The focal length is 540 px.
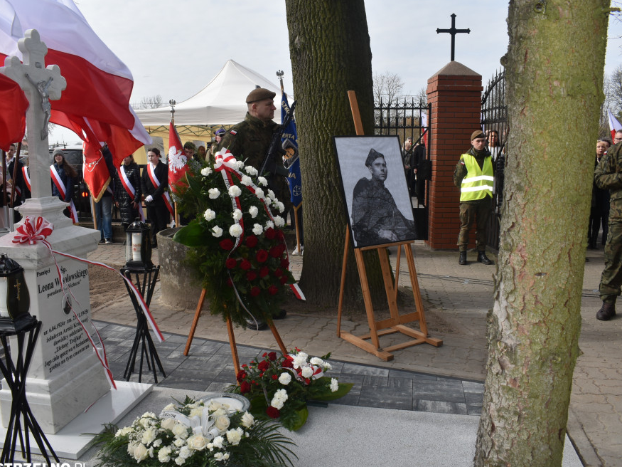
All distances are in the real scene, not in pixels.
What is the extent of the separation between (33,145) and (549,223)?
3.03 metres

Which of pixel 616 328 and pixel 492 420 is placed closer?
pixel 492 420

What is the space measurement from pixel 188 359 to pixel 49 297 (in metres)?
1.53

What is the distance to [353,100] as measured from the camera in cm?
468

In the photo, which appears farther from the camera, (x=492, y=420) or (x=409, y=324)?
(x=409, y=324)

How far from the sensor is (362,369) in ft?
14.3

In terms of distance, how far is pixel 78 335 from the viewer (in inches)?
143

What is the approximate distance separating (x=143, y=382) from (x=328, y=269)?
7.67 feet

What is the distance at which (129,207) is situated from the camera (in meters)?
11.1

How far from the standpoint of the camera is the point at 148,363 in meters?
4.21

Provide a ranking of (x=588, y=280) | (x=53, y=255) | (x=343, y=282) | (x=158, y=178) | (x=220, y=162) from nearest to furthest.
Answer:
(x=53, y=255) < (x=220, y=162) < (x=343, y=282) < (x=588, y=280) < (x=158, y=178)

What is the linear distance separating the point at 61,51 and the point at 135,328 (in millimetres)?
2834

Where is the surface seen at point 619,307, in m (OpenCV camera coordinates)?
(3.46, 0.83, 6.06)

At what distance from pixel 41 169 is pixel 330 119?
3001 millimetres

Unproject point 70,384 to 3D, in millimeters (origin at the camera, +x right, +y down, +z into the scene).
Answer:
(-1558, 975, 3448)

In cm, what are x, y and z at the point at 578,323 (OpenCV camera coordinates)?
(107, 36, 215)

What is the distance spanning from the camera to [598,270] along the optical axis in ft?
26.4

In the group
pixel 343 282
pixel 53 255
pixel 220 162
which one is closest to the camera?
pixel 53 255

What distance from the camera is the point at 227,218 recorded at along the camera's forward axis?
4.00 meters

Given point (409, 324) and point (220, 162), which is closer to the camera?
point (220, 162)

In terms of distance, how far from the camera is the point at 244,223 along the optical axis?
13.3 ft

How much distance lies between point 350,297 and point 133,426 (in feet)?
10.6

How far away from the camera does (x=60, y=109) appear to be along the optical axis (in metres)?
5.14
